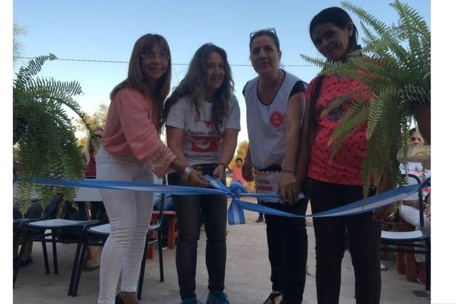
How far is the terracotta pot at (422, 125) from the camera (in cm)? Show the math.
Opposite edges: (425, 103), (426, 144)
Real span: about 13.1 cm
Span in pixels = sqrt((426 - 425)^2 + (144 - 103)^2) = 41 px
Focal length: about 390 px
Depth = focal length * real span / span in pixels = 390 * 13.1 / 41 = 124.6 cm
